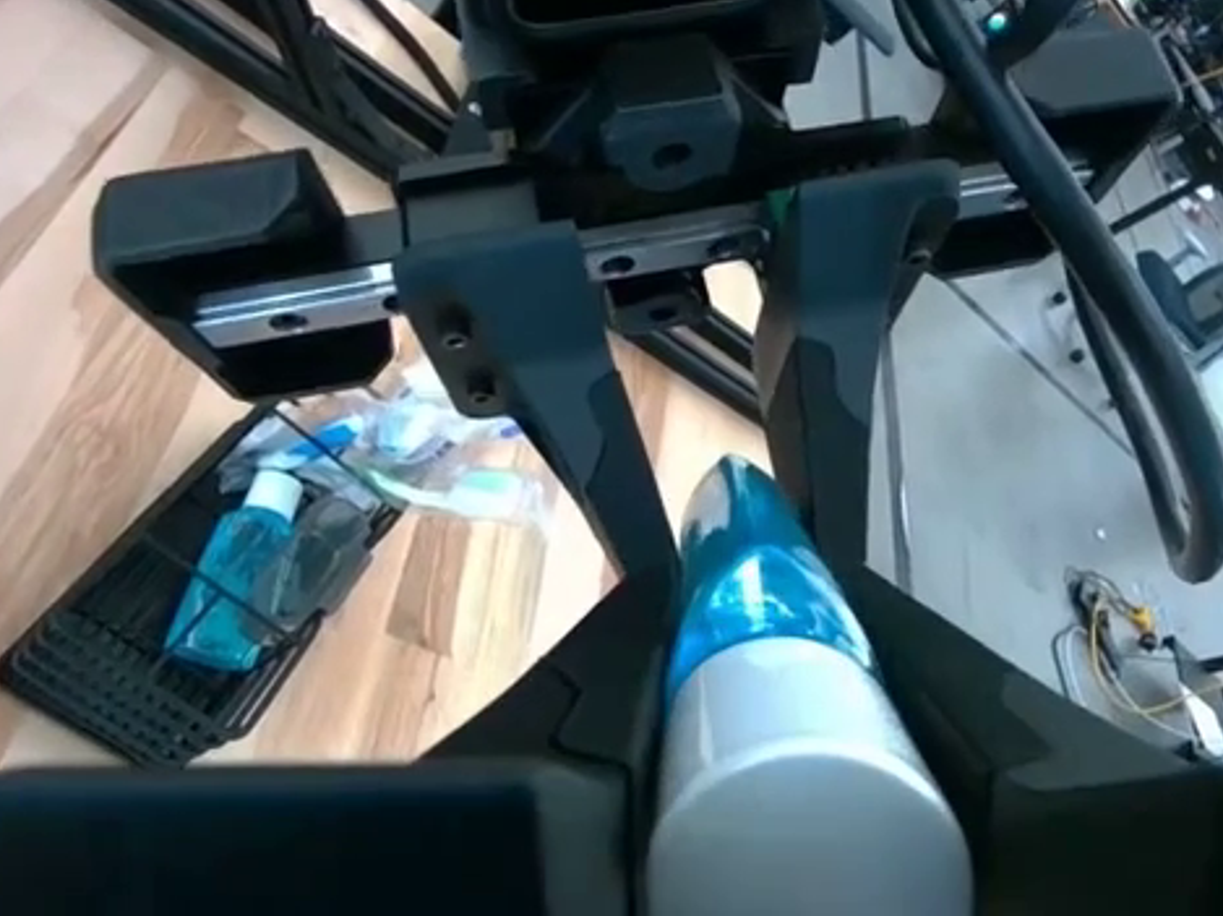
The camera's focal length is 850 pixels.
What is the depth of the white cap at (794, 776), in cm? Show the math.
True span ≈ 2.0 cm
Edge pixels: (661, 776), (929, 776)
Span in pixels = 929 - 661 = 268 px
Depth = focal length * true span / span in pixels = 850 * 2.0 / 268 = 6.3 cm
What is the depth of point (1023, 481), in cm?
340.2
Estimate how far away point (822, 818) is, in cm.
6.0
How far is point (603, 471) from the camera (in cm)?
13.6
